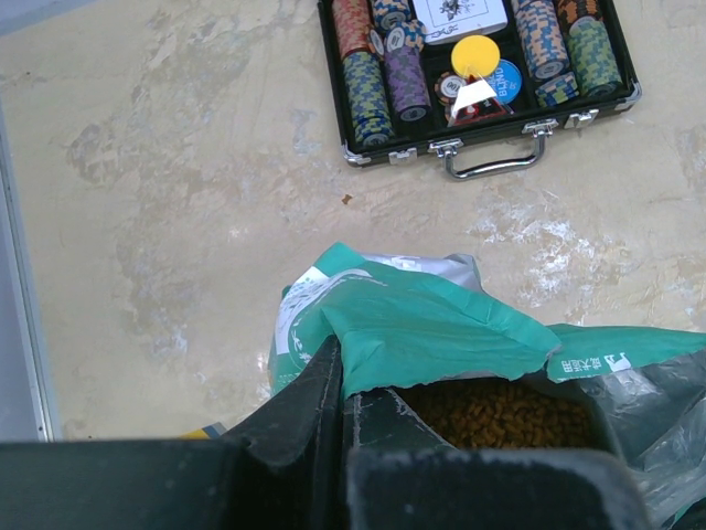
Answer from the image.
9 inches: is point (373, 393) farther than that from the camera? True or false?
False
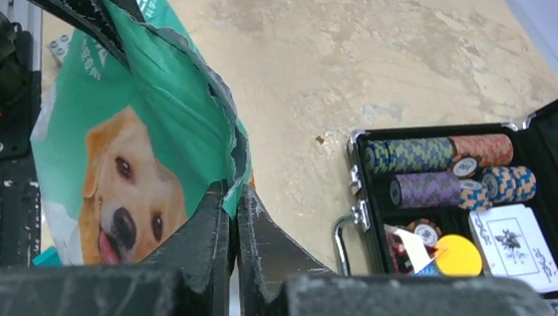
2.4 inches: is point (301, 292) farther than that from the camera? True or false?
False
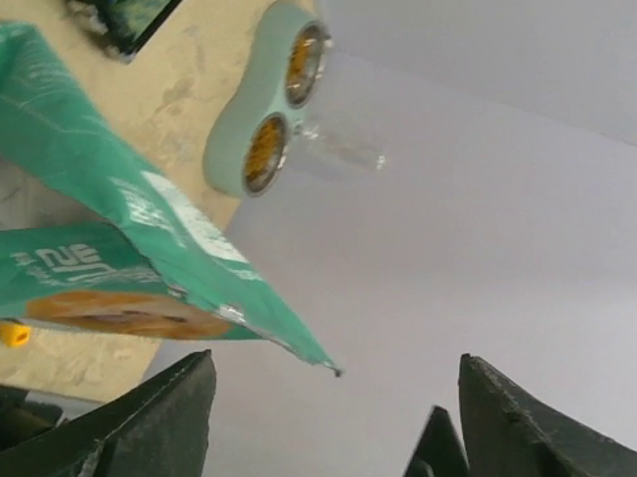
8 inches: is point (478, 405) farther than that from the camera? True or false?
False
